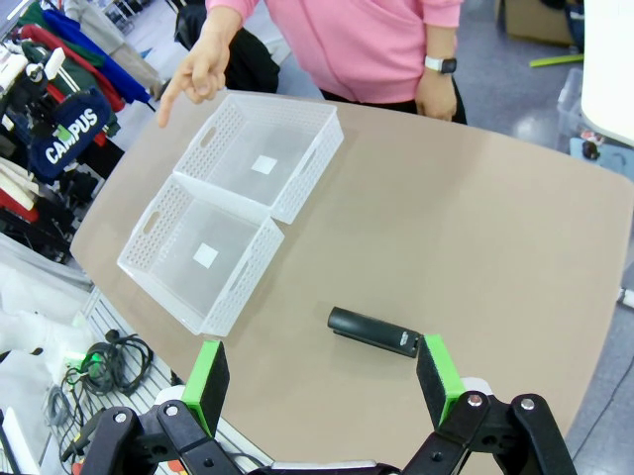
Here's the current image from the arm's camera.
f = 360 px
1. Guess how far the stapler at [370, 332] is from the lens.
42.8 centimetres, roughly.
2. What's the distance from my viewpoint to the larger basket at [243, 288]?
Its depth is about 54.3 centimetres.
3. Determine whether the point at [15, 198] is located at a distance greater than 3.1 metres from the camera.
No
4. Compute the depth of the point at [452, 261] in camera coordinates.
It's 46.6 centimetres away.
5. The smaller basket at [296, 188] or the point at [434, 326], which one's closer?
The point at [434, 326] is closer to the camera.
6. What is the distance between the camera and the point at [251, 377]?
51.0 centimetres or so.
